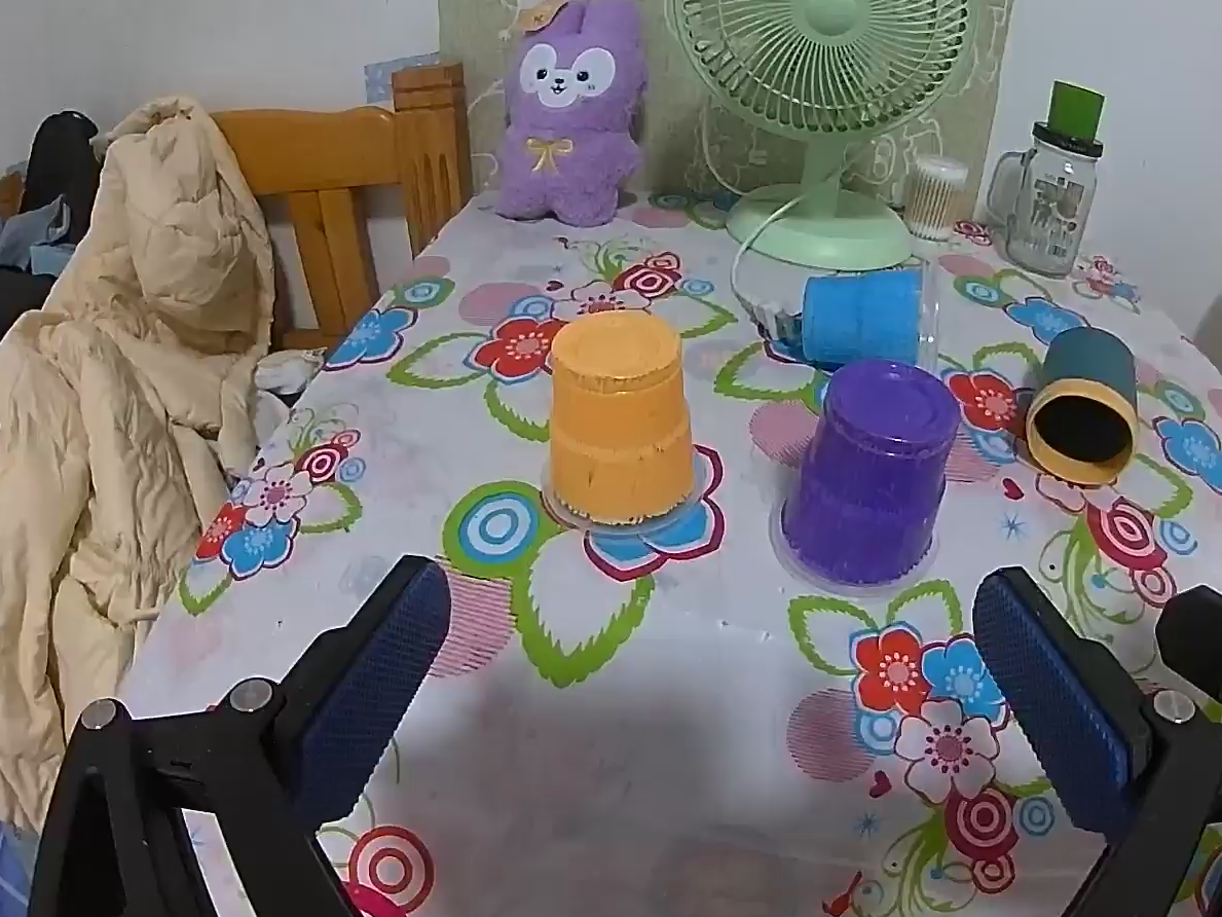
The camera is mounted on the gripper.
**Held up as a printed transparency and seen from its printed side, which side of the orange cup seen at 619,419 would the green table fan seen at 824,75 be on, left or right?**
right

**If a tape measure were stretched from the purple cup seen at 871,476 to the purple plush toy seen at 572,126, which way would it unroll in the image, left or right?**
left

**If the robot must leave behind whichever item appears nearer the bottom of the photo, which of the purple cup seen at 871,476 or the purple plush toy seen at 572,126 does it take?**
the purple plush toy

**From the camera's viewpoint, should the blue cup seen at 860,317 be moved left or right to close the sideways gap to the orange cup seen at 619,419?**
left

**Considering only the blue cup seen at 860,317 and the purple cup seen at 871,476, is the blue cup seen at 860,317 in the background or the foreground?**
the background

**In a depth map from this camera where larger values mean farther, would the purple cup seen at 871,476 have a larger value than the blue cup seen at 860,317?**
no

